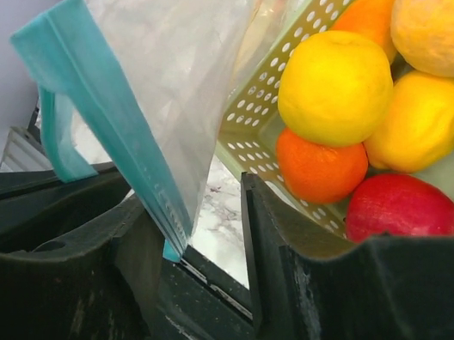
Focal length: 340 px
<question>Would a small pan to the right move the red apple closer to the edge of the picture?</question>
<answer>no</answer>
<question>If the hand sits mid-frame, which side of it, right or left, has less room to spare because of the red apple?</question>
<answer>right</answer>
